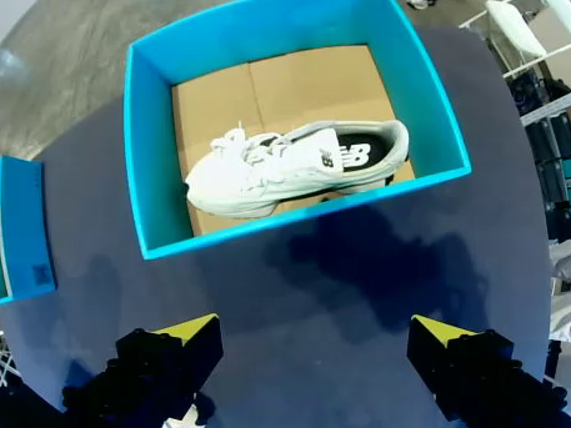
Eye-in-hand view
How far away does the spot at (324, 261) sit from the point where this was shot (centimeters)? 37.8 cm
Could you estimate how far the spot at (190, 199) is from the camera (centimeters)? 33.7 cm
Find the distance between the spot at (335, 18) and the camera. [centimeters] 31.7 cm
